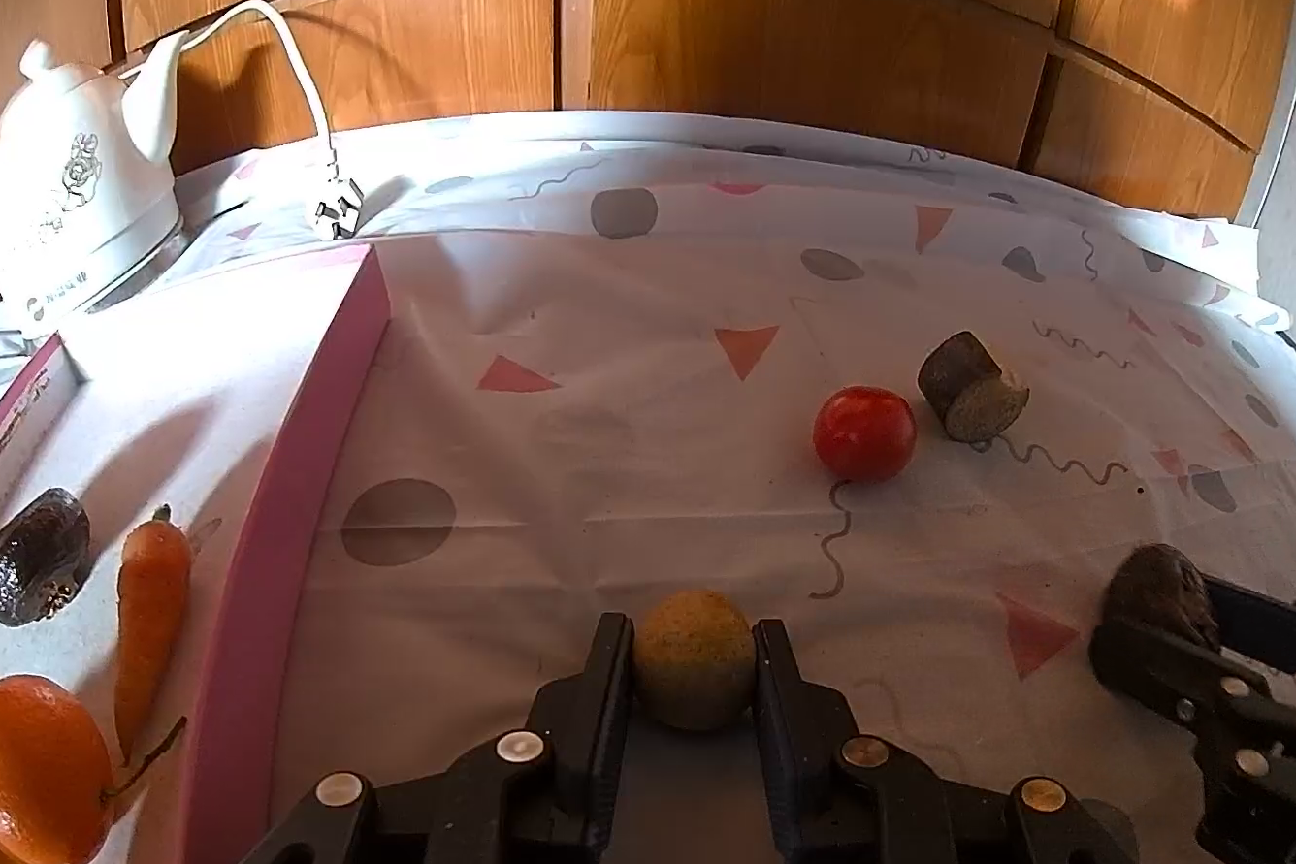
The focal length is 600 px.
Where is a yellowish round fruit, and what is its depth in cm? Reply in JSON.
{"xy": [695, 659], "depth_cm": 10.4}
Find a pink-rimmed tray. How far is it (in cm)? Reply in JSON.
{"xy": [285, 541], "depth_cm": 11.0}
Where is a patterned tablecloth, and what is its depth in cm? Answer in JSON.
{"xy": [596, 434], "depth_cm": 16.6}
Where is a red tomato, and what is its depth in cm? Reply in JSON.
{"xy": [864, 432], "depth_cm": 15.3}
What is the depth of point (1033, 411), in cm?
20.3
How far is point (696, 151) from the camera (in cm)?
34.2
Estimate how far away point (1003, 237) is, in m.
0.291
